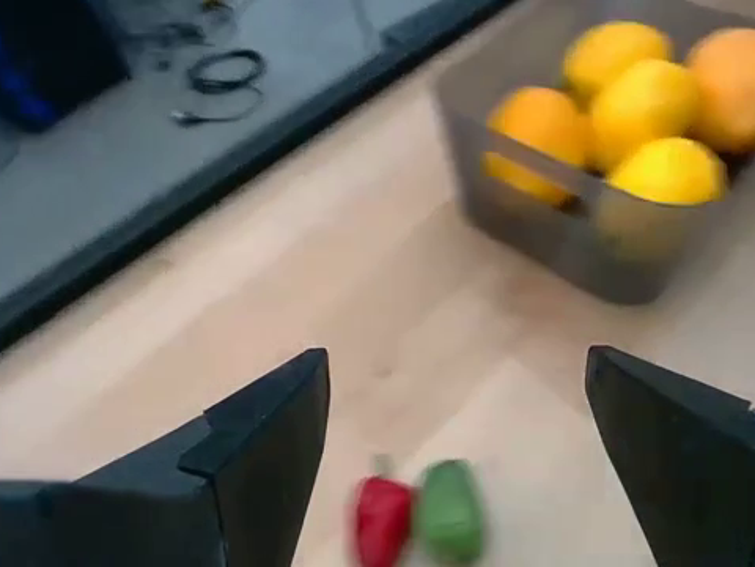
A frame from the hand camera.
Sliding the yellow lemon at (615,44) over to the red pepper at (381,504) would move it in the image in this vertical direction: down.
direction to move the yellow lemon at (615,44) to reach the red pepper at (381,504), left or right: left
the yellow lemon at (615,44) is the destination; in depth from the camera, the red pepper at (381,504) goes farther
